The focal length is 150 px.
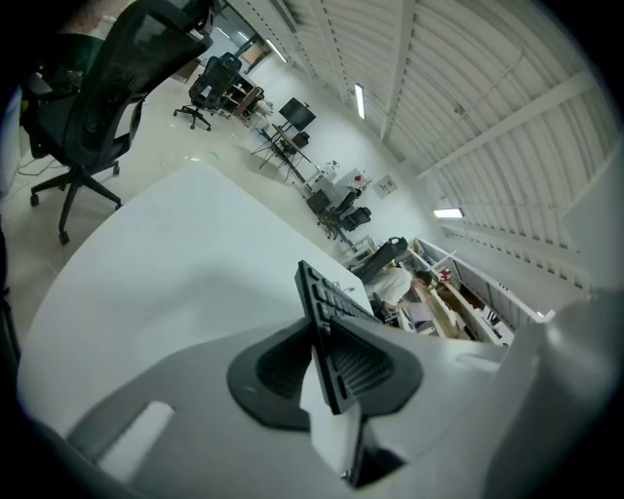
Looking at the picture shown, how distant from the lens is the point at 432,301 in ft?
5.408

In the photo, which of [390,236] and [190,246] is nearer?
[190,246]

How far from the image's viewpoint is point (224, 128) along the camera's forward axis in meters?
2.213

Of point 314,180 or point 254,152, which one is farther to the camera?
point 314,180

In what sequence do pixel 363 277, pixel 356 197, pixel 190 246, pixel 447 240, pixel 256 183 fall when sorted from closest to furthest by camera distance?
pixel 190 246 < pixel 363 277 < pixel 256 183 < pixel 356 197 < pixel 447 240

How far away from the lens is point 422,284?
1260 mm

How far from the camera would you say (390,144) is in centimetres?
340.1

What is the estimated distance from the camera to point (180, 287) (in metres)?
0.147

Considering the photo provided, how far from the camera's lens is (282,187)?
109.19 inches

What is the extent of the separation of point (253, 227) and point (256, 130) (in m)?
5.540

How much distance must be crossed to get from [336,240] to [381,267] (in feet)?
7.899

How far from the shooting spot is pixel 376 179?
3669mm

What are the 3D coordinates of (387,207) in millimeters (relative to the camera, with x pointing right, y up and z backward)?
(1978, 1097, -3714)

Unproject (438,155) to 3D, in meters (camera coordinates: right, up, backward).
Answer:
(2.385, 1.781, -2.079)

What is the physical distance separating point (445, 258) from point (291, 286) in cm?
297.3

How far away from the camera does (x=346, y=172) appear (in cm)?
385.3

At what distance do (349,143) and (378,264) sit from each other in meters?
3.968

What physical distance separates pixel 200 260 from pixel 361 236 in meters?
4.147

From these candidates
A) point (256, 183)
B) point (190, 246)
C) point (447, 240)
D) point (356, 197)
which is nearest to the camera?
point (190, 246)

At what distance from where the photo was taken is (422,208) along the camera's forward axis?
11.458ft

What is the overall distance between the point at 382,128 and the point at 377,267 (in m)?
3.707

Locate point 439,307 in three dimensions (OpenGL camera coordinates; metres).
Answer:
(1.595, -0.776, -1.488)

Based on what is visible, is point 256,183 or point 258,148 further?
point 258,148
